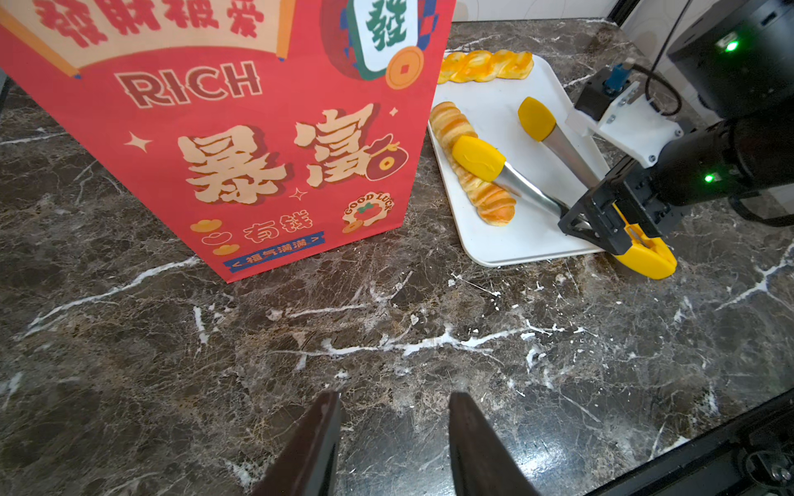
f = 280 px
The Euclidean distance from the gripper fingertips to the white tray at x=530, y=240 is 334 mm.
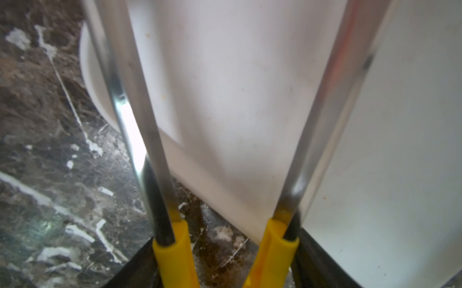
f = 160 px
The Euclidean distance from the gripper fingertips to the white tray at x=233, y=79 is 83 mm.
